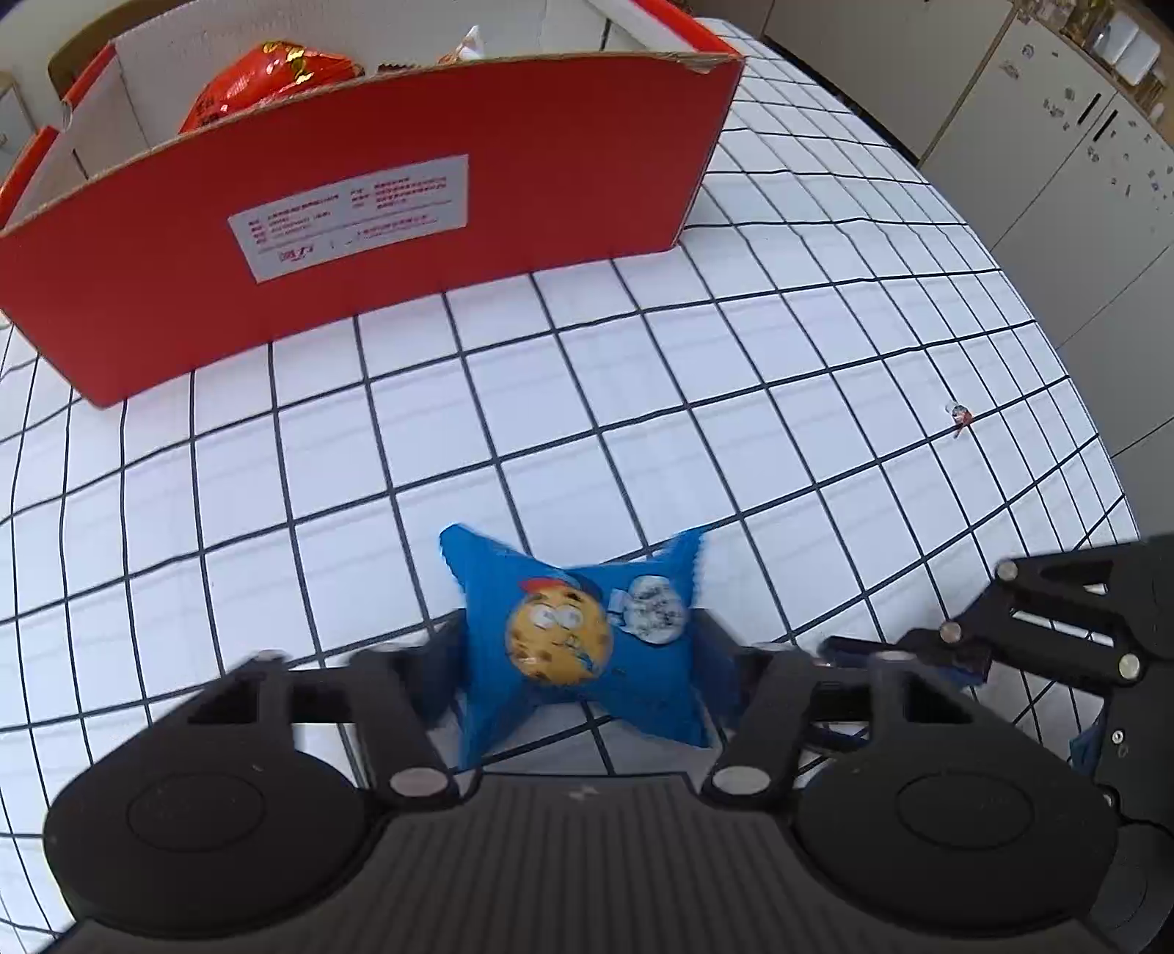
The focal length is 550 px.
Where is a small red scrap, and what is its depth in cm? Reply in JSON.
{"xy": [960, 417], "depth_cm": 22.0}
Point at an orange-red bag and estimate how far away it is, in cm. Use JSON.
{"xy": [264, 81], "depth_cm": 17.8}
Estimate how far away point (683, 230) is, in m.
0.24
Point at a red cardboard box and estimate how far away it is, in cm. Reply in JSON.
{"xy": [367, 220], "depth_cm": 15.6}
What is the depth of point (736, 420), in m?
0.20
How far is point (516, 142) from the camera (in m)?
0.15
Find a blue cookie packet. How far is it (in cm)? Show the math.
Location: (569, 641)
Endpoints: (468, 645), (690, 625)
Apparent span = sqrt((690 - 468)^2 + (645 - 625)^2) = 223 px
Physical span: about 5.4 cm
Distance from the camera = focal length * physical span / apparent span = 550 * 5.4 / 223 = 13.3 cm
